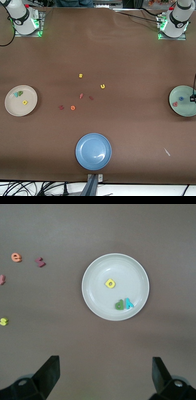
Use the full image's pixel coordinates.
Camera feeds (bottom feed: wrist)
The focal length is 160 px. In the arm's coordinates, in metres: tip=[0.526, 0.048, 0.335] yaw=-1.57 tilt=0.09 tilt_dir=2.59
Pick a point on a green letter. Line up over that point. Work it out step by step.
Green letter: at (120, 305)
Going straight down, the gripper lands at: (118, 301)
Gap right in the image ≈ 0.007 m
Gap up in the image ≈ -0.010 m
Image right, in the arm's axes = (cos(yaw), sin(yaw)) = (cos(-1.57), sin(-1.57)) = (0.001, -1.000)
Image up, in the arm's axes = (-sin(yaw), cos(yaw)) = (1.000, 0.001)
Move = gap right · image right + gap up · image up = 0.007 · (0.001, -1.000) + (-0.010) · (1.000, 0.001) = (-0.010, -0.007) m
Goal = tip + move = (0.526, 0.048) + (-0.010, -0.007) = (0.516, 0.041) m
Length of the move = √((-0.010)² + (-0.007)²) = 0.012 m
Lined up before the move (within 0.02 m)? 0.012 < 0.02, so yes
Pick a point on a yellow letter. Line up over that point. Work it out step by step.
Yellow letter: at (110, 283)
Going straight down, the gripper lands at: (118, 301)
Gap right in the image ≈ -0.021 m
Gap up in the image ≈ 0.055 m
Image right, in the arm's axes = (cos(yaw), sin(yaw)) = (cos(-1.57), sin(-1.57)) = (0.001, -1.000)
Image up, in the arm's axes = (-sin(yaw), cos(yaw)) = (1.000, 0.001)
Move = gap right · image right + gap up · image up = -0.021 · (0.001, -1.000) + 0.055 · (1.000, 0.001) = (0.055, 0.021) m
Goal = tip + move = (0.526, 0.048) + (0.055, 0.021) = (0.581, 0.069) m
Length of the move = √(0.055² + 0.021²) = 0.059 m
Lined up before the move (within 0.02 m)? 0.059 ≥ 0.02, so no
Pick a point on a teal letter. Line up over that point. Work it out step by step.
Teal letter: at (128, 303)
Going straight down, the gripper lands at: (118, 301)
Gap right in the image ≈ 0.032 m
Gap up in the image ≈ -0.005 m
Image right, in the arm's axes = (cos(yaw), sin(yaw)) = (cos(-1.57), sin(-1.57)) = (0.001, -1.000)
Image up, in the arm's axes = (-sin(yaw), cos(yaw)) = (1.000, 0.001)
Move = gap right · image right + gap up · image up = 0.032 · (0.001, -1.000) + (-0.005) · (1.000, 0.001) = (-0.005, -0.032) m
Goal = tip + move = (0.526, 0.048) + (-0.005, -0.032) = (0.521, 0.016) m
Length of the move = √((-0.005)² + (-0.032)²) = 0.032 m
Lined up before the move (within 0.02 m)? 0.032 ≥ 0.02, so no
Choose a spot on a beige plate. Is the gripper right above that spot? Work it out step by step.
Beige plate: at (93, 295)
Going straight down, the gripper lands at: (118, 301)
Gap right in the image ≈ -0.076 m
Gap up in the image ≈ 0.019 m
Image right, in the arm's axes = (cos(yaw), sin(yaw)) = (cos(-1.57), sin(-1.57)) = (0.001, -1.000)
Image up, in the arm's axes = (-sin(yaw), cos(yaw)) = (1.000, 0.001)
Move = gap right · image right + gap up · image up = -0.076 · (0.001, -1.000) + 0.019 · (1.000, 0.001) = (0.019, 0.076) m
Goal = tip + move = (0.526, 0.048) + (0.019, 0.076) = (0.545, 0.124) m
Length of the move = √(0.019² + 0.076²) = 0.078 m
Lined up (within 0.02 m)? 0.078 ≥ 0.02, so no
